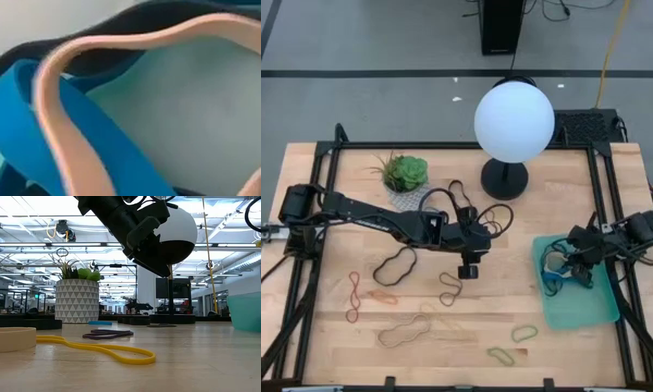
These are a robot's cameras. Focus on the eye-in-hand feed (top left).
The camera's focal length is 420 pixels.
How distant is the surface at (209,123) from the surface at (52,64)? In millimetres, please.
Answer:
about 53 mm
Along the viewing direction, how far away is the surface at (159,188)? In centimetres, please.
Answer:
about 11.5 cm
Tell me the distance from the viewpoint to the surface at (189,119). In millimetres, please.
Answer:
about 141 mm
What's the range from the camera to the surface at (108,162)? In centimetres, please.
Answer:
about 11.7 cm
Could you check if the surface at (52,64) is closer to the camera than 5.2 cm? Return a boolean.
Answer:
false
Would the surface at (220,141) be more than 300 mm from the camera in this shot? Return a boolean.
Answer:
false
